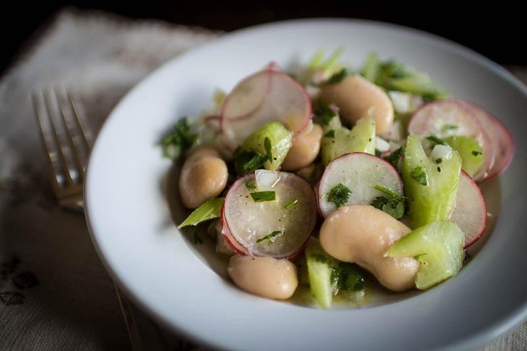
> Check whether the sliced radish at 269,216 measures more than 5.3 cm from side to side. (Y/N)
N
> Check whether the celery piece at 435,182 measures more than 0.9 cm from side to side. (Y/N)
Y
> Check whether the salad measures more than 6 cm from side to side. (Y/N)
Y
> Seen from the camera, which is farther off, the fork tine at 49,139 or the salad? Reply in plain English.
My answer is the fork tine.
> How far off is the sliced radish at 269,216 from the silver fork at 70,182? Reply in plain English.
Looks like 9.6 cm.
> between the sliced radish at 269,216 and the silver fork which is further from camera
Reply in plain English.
That's the silver fork.
